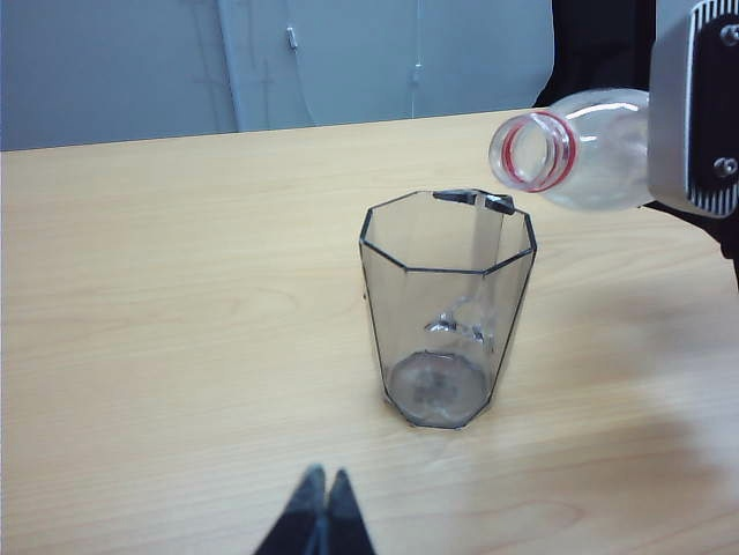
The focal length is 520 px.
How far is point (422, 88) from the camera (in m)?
1.824
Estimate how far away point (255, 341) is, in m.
0.329
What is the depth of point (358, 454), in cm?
25.7
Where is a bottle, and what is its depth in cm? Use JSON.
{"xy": [575, 153], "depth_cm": 22.1}
